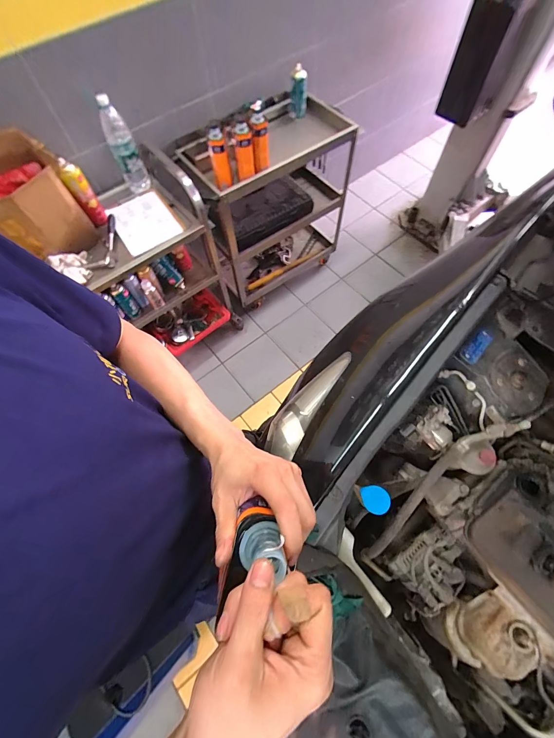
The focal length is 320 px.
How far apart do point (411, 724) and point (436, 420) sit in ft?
1.90

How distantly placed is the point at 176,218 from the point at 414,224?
1.64 metres

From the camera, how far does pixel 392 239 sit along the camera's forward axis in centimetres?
222.5

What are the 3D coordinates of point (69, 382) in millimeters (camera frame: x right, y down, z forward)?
(-159, 11, 246)

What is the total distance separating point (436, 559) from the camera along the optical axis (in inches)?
29.83

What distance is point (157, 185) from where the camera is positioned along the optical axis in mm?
1365

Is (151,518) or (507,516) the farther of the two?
(507,516)

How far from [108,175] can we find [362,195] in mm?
1870

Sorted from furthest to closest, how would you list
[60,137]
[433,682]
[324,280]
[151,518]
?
[324,280] > [60,137] > [433,682] > [151,518]

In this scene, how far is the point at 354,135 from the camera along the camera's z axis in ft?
4.45

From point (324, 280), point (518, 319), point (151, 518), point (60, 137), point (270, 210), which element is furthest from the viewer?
point (324, 280)

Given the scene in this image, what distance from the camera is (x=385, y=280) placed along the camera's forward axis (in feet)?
6.69

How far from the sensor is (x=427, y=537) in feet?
2.59

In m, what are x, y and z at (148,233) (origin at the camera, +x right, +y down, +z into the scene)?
(-0.501, -0.530, 1.252)

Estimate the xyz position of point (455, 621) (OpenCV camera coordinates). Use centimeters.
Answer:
(42.4, 59.9, 76.1)

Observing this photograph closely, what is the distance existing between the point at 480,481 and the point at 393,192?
2334 mm

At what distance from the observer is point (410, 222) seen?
85.66 inches

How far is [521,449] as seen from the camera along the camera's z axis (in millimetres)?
850

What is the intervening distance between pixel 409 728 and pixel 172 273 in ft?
5.05

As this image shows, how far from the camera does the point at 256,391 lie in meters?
1.76

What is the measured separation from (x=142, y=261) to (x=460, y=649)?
1507mm

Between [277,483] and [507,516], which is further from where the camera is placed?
[507,516]

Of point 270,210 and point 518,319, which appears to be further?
point 270,210
